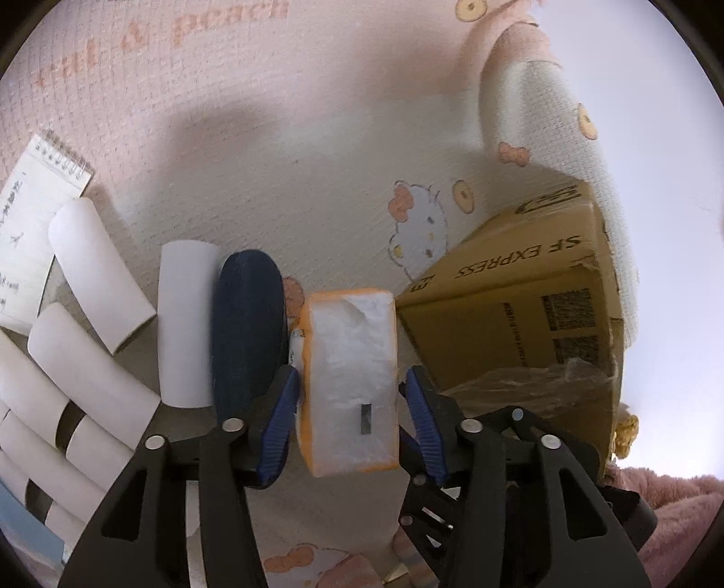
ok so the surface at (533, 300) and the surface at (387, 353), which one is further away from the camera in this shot The surface at (533, 300) is more distant.
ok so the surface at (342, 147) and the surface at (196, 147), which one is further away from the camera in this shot The surface at (342, 147) is more distant.
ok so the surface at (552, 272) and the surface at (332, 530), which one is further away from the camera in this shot The surface at (332, 530) is more distant.
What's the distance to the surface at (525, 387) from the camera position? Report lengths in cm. It's 19.2 cm away.
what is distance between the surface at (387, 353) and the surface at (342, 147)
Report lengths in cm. They're about 23.1 cm apart.
